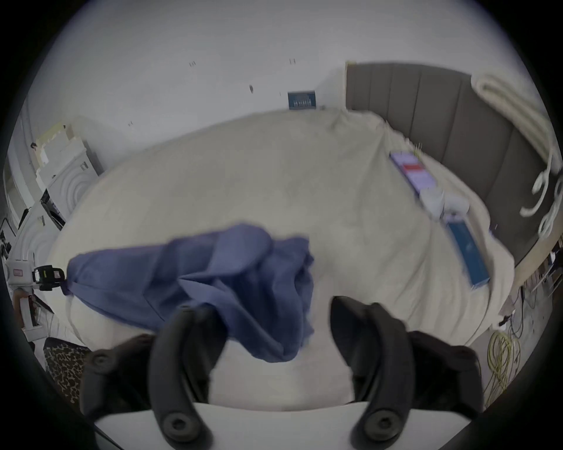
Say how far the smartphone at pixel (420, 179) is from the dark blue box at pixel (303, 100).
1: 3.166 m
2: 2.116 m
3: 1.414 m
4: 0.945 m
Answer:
4
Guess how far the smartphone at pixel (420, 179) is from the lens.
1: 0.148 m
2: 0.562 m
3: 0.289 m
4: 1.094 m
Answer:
3
